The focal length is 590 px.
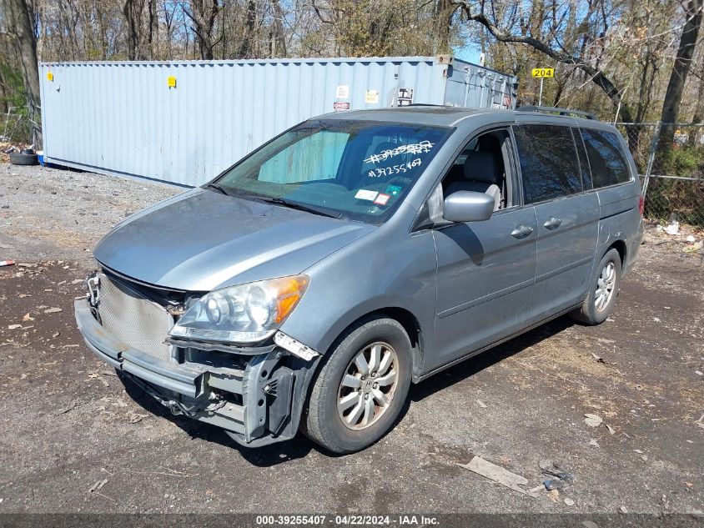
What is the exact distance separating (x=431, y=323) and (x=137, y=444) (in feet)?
6.01

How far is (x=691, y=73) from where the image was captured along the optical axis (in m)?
12.2

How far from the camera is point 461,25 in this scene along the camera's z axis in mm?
16799

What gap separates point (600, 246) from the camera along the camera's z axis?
517 cm

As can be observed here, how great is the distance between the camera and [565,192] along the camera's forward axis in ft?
15.3

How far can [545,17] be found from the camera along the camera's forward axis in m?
15.1

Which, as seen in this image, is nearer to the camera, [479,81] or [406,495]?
[406,495]

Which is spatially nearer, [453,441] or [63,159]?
[453,441]

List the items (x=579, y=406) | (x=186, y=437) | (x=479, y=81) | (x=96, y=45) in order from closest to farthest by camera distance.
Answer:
(x=186, y=437)
(x=579, y=406)
(x=479, y=81)
(x=96, y=45)

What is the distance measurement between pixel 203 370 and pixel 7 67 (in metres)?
28.8

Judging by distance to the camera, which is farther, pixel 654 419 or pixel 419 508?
pixel 654 419

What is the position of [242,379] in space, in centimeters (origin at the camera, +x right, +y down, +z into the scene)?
(-51, 54, 275)

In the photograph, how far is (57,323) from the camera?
4.98 m

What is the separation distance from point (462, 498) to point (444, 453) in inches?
16.7

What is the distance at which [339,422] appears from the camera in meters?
3.15

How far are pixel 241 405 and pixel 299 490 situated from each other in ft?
1.85

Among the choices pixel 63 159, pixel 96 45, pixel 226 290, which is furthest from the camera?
pixel 96 45

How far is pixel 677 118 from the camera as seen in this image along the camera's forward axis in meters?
13.2

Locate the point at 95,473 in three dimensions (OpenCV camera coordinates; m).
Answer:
(-1.33, 1.09, 3.07)

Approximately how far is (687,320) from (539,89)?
37.9ft

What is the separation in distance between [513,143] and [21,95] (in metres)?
22.7

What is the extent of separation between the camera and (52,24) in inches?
1210

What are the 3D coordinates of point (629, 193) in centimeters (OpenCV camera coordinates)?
(263, -66, 560)
